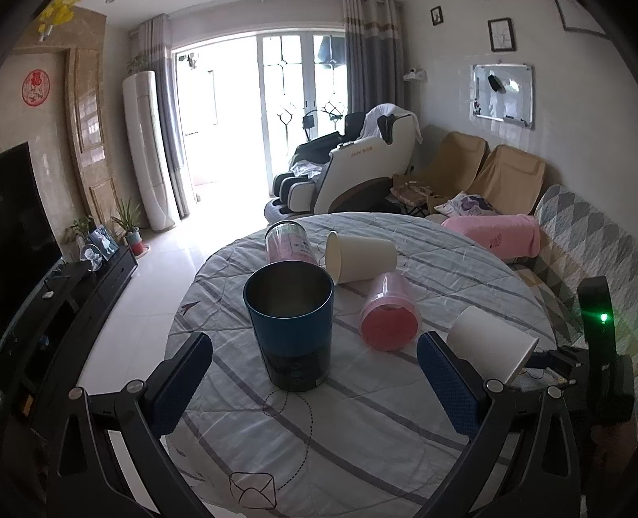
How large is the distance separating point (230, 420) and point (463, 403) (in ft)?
0.63

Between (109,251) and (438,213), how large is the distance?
2230 millimetres

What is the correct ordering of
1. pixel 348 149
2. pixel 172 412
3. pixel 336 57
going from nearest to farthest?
pixel 172 412, pixel 348 149, pixel 336 57

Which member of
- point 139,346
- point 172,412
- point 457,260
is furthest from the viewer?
point 139,346

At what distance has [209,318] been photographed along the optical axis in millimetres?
281

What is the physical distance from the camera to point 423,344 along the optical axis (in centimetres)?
9.9

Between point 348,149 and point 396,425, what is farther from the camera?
point 348,149

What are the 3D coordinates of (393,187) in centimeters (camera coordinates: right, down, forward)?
(57.5, -54.9, 180.3)

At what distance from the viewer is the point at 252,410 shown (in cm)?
18.4

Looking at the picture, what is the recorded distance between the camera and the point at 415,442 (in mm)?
151

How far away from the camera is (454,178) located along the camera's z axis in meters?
1.62

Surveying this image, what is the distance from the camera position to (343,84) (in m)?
2.23

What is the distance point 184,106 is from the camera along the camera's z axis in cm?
230.2

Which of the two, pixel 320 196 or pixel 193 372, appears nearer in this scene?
pixel 193 372

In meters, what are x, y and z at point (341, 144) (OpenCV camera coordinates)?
(0.158, -0.790, 1.580)

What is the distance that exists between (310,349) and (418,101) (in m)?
2.73

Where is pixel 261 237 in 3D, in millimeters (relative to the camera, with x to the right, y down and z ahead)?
(-107, -40, 451)

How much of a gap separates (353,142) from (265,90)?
1.42m

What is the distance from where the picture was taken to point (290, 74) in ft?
7.02

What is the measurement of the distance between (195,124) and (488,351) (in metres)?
3.37

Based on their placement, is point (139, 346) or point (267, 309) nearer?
point (267, 309)

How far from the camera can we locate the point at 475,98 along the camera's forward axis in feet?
4.10

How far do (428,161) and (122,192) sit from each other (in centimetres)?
296.6
